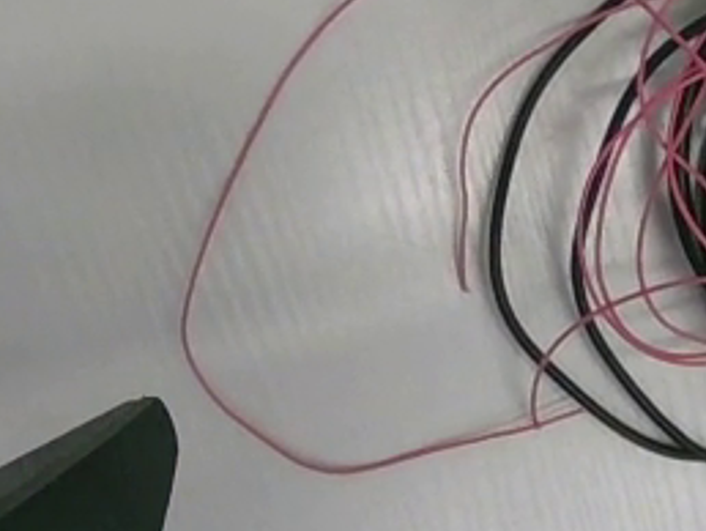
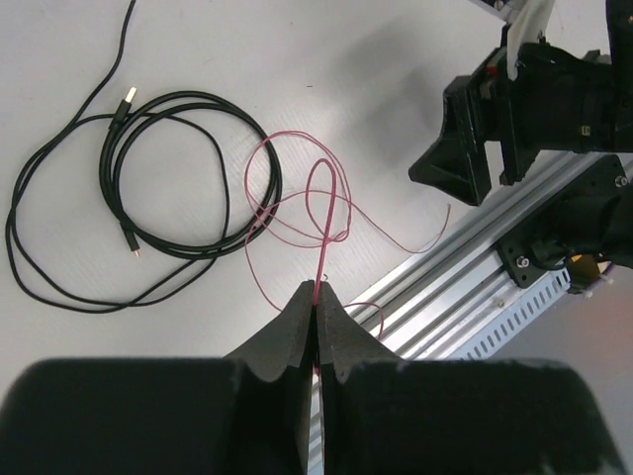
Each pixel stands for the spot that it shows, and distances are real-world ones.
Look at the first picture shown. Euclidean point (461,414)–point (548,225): 2.2 in
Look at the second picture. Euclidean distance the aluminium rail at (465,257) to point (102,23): 16.4 in
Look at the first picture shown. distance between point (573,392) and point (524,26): 3.8 in
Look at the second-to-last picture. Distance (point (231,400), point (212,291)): 1.1 in
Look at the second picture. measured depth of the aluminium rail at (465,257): 17.4 in
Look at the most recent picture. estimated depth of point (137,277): 13.7 in
